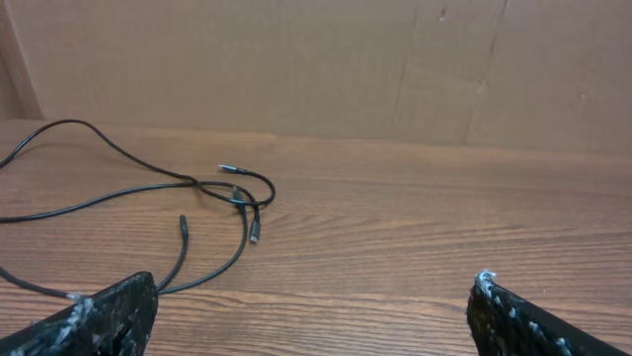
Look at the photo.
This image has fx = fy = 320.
### Does the gap between the lens and the plain tan wall at [326, 59] exceed 0.82 meters? Reply YES or NO.
NO

### Determine whether pixel [128, 49] or pixel [233, 301] is closer to the camera.
pixel [233, 301]

### How much farther from the camera is pixel [526, 24] than pixel [185, 275], in metres? A rough figure will do. Leave out the unit.
0.22

### In terms of distance to the camera, which is greater: pixel [402, 47] or pixel [541, 208]?
pixel [402, 47]

### So how far away from us is pixel [469, 341] in this picture, in metres? A rough figure will do. Leave out the unit.
0.27

### How far is the plain tan wall at [326, 59] away from pixel [469, 341], in metres? A rough figure will do. Leave out the unit.
0.46

### how far is pixel [526, 24] from pixel [128, 49] in real life
I need it in metres. A rough figure will do. Leave out the unit.
0.68

